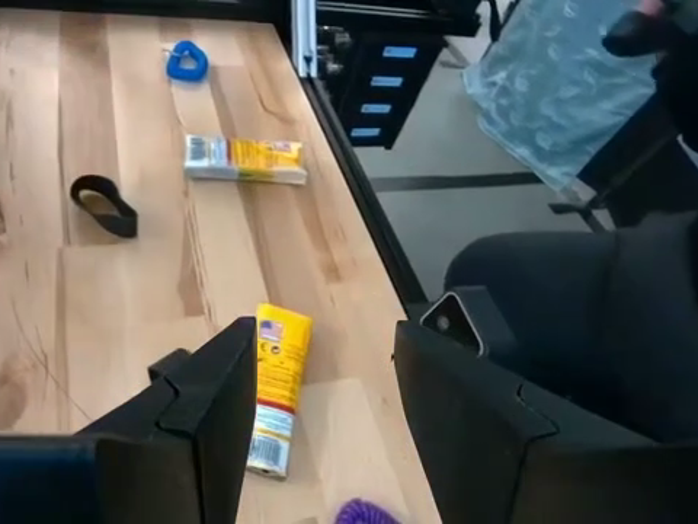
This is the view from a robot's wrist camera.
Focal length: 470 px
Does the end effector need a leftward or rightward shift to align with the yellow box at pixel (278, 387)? Left
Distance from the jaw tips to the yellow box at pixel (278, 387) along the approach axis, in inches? 5in
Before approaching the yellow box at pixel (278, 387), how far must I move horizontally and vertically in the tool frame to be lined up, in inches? Left: 1in, down: 4in
